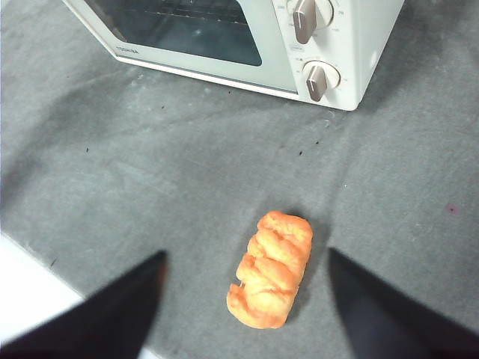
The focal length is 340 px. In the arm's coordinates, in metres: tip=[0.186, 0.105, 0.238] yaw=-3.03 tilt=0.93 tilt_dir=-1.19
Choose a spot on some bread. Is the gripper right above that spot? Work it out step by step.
Bread: at (271, 268)
Where the gripper would land: (327, 324)
Gap right in the image ~ -0.038 m
Gap up in the image ~ 0.041 m
Image right, in the arm's axes = (cos(yaw), sin(yaw)) = (cos(-3.03), sin(-3.03)) = (-0.994, -0.111)
Image up, in the arm's axes = (-sin(yaw), cos(yaw)) = (0.111, -0.994)
Move = gap right * image right + gap up * image up = -0.038 * (-0.994, -0.111) + 0.041 * (0.111, -0.994) = (0.042, -0.037) m
New position = tip + move = (0.186, 0.105) + (0.042, -0.037) = (0.228, 0.068) m
Length of the move = sqrt(0.042**2 + (-0.037)**2) = 0.056 m
Lined up (within 0.02 m)? 0.056 >= 0.02, so no
